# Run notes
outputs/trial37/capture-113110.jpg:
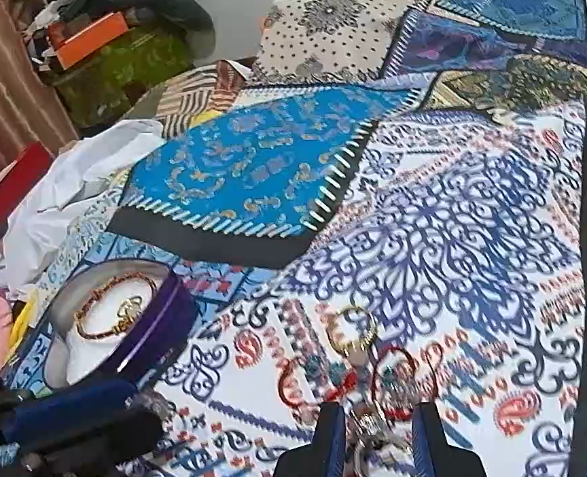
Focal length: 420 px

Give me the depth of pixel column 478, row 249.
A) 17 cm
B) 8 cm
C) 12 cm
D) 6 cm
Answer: A
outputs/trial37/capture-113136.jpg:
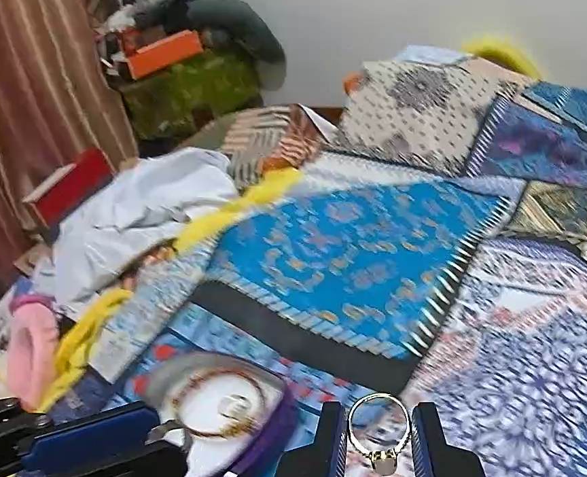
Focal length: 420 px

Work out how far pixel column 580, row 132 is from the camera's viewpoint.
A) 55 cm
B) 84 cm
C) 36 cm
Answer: A
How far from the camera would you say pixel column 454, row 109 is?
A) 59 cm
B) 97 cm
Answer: A
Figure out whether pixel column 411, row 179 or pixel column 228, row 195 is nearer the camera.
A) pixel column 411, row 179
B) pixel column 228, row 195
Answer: A
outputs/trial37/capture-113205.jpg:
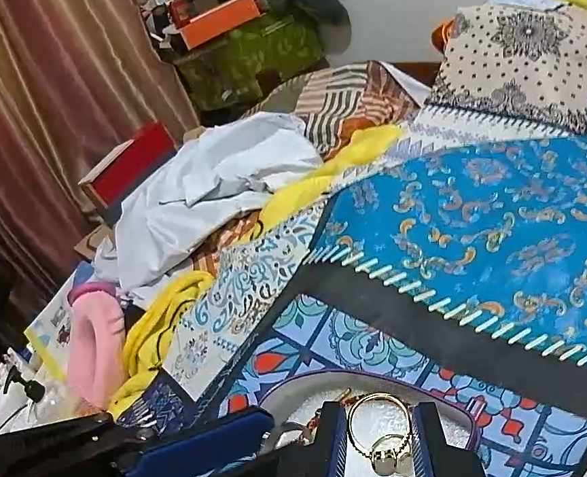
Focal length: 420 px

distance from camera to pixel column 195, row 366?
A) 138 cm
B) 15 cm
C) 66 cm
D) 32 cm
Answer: D
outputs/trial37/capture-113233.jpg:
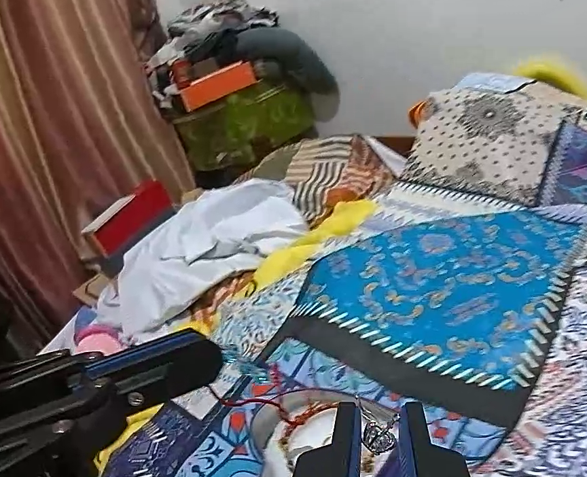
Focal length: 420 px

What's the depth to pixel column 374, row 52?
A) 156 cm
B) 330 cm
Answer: A
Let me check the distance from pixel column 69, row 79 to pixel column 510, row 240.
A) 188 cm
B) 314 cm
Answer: A
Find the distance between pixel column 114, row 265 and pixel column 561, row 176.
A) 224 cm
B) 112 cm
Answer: B
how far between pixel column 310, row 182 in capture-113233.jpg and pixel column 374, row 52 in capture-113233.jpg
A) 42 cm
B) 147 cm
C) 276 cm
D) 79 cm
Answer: D
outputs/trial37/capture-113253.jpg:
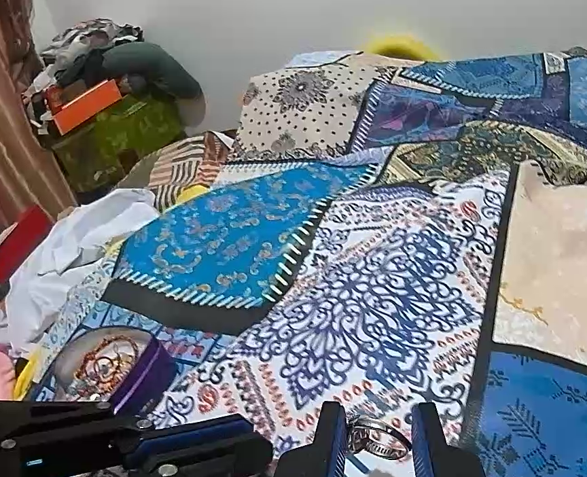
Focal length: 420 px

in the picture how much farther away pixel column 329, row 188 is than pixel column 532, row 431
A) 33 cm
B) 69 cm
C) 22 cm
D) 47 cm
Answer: A
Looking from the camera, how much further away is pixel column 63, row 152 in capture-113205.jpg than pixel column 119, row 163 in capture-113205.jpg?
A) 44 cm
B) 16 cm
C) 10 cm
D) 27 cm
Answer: A
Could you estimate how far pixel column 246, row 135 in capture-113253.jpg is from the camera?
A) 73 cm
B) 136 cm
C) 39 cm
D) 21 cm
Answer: A
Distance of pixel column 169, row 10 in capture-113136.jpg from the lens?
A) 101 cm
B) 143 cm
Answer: B
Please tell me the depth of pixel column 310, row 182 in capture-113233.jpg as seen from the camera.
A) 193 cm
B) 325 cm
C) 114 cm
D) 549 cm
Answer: C
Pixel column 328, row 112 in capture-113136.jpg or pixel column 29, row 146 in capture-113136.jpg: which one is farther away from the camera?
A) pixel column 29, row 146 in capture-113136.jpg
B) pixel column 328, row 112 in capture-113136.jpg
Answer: A
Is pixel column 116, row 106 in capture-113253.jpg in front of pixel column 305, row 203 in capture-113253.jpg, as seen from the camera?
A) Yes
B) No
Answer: B
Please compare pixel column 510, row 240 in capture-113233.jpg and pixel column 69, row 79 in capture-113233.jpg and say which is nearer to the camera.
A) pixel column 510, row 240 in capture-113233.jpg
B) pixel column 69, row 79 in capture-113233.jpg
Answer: A
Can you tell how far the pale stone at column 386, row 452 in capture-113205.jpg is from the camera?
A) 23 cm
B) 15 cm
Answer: B
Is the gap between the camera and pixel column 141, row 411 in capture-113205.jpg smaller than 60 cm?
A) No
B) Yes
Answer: B
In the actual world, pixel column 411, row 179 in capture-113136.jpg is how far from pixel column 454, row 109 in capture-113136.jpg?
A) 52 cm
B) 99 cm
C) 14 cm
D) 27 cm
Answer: C
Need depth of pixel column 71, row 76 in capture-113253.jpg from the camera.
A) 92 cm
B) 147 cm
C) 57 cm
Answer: B
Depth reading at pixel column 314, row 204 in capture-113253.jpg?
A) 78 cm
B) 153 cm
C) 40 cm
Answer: C
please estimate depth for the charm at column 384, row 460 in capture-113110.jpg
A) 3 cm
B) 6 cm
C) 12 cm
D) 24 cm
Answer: C
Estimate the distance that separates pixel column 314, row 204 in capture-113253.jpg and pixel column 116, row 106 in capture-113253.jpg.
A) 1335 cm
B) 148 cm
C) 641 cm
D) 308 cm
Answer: B
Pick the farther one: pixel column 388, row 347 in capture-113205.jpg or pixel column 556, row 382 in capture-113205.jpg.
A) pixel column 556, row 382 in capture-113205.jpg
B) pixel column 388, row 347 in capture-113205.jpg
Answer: B
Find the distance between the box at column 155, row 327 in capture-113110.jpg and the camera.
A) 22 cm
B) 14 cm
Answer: A
